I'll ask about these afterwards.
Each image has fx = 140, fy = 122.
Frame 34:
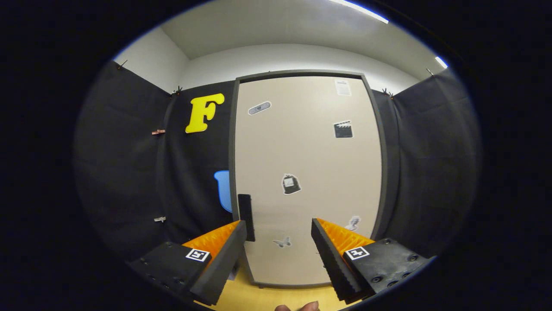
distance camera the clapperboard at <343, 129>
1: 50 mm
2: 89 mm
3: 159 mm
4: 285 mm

4

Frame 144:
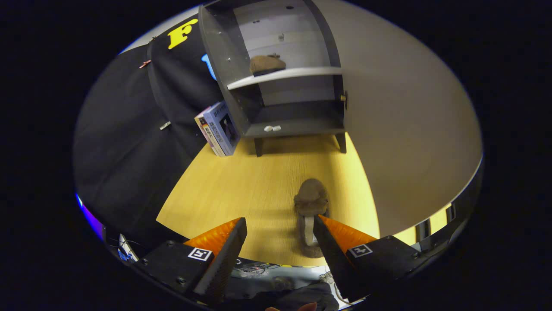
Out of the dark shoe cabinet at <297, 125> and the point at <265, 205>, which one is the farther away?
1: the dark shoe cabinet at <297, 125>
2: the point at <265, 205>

1

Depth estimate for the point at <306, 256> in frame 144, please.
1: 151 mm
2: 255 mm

2

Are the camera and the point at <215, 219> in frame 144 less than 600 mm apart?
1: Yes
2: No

1

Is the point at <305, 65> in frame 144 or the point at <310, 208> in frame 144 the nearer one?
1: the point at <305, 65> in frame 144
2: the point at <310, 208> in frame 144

2

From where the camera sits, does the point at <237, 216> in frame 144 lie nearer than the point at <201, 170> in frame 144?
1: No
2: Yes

2

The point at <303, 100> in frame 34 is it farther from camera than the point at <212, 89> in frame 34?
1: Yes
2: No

2

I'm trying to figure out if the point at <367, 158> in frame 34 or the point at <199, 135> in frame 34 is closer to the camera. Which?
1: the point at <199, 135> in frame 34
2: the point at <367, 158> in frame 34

2

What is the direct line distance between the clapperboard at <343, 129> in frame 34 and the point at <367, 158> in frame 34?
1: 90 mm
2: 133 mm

1

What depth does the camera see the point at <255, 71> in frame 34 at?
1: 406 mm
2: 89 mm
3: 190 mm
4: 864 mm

4

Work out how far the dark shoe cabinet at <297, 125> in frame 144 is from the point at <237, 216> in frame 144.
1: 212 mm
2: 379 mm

2

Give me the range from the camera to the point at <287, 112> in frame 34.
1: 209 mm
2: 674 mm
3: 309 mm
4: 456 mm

3

